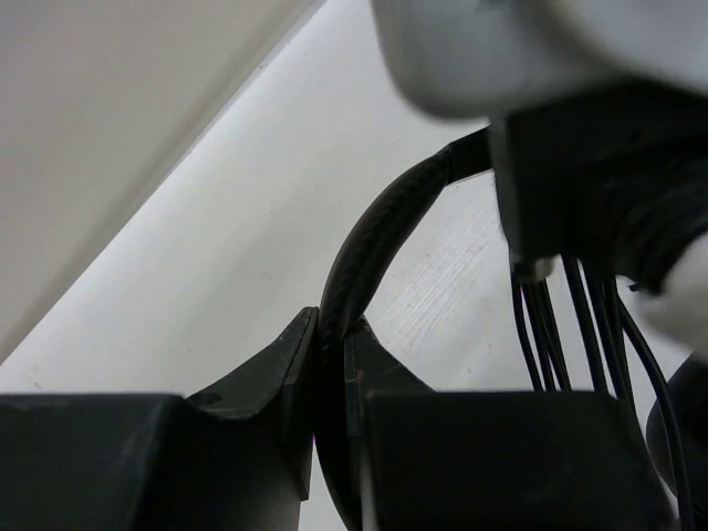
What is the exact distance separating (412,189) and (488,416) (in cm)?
9.6

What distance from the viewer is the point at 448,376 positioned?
0.441 m

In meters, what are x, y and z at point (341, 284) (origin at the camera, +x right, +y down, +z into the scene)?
(-0.004, 0.004, 0.117)

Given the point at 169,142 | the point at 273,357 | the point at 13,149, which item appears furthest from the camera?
the point at 169,142

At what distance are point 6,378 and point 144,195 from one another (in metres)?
0.293

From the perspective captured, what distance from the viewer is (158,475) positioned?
0.030 m

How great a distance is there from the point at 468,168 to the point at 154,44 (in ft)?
1.630

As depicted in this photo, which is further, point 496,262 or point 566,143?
point 496,262

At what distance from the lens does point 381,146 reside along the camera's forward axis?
1.727ft

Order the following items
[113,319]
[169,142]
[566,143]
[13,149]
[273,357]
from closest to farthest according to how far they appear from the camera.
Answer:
[273,357] < [566,143] < [13,149] < [113,319] < [169,142]

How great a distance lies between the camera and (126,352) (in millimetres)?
525

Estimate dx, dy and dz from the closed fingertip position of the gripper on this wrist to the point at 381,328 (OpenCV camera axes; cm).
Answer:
(3.2, 4.5, 31.9)

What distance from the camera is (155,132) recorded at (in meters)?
0.554

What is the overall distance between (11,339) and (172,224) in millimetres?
258

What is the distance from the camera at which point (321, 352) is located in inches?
4.52

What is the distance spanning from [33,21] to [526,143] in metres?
0.472

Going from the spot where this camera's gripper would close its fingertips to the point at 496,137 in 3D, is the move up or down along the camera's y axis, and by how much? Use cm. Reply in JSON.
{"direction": "up", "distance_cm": 5.6}

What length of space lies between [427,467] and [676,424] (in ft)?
0.576

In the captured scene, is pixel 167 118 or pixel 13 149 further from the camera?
pixel 167 118

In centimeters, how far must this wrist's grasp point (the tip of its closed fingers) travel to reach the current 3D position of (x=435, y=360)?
32.0

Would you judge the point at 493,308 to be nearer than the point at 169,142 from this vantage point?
Yes

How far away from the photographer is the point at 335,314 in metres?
0.116

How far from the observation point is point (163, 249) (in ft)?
1.814

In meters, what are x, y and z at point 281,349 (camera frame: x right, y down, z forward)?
(-0.018, 0.019, 0.104)

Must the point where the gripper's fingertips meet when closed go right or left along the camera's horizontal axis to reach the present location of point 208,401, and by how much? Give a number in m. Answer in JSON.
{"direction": "left", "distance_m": 0.019}

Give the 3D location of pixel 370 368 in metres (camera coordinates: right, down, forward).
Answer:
(0.003, 0.020, 0.091)

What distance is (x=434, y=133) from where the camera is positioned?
20.33 inches
